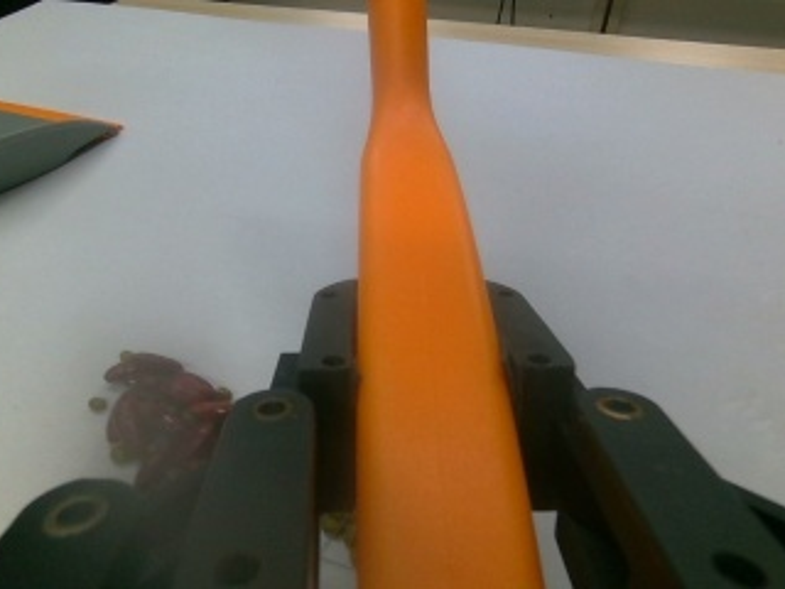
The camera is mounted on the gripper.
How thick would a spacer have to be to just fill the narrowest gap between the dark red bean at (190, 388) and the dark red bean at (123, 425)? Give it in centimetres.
0.9 centimetres.

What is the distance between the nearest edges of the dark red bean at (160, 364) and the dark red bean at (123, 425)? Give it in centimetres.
0.9 centimetres.

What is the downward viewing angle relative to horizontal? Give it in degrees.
45°.

